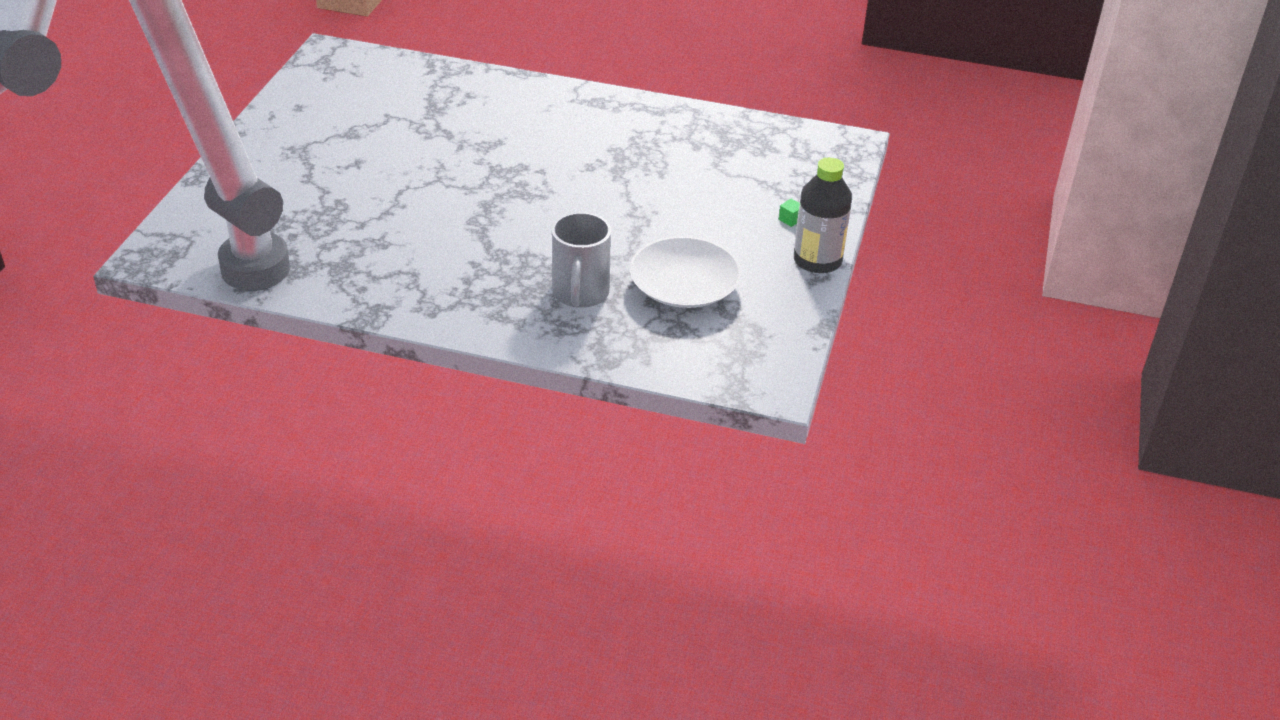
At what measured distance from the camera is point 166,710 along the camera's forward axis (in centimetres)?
232.9

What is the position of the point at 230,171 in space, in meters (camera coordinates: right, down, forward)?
(-0.443, -0.204, 1.619)

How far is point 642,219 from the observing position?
1852 mm

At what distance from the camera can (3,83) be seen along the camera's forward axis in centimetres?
135.3

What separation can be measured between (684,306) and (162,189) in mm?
2043

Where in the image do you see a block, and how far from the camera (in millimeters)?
[789, 212], 1840 millimeters

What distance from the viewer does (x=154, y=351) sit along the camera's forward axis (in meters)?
2.957

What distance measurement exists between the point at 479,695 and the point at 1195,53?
171.9cm

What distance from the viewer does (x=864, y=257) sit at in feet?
10.705

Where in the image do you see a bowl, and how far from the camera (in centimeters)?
(685, 271), 177.0 centimeters

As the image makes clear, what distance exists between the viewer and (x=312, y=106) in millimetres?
2022

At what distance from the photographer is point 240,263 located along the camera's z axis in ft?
5.591

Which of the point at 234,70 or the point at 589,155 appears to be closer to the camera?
the point at 589,155

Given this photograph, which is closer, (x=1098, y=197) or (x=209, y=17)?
(x=1098, y=197)

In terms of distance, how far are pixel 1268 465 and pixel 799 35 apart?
1.808 metres

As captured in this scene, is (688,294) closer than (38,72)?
No

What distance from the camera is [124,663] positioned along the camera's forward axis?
94.20 inches

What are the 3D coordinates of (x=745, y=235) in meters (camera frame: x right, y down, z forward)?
(0.129, -0.152, 1.834)

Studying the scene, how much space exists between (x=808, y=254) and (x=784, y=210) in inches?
3.88
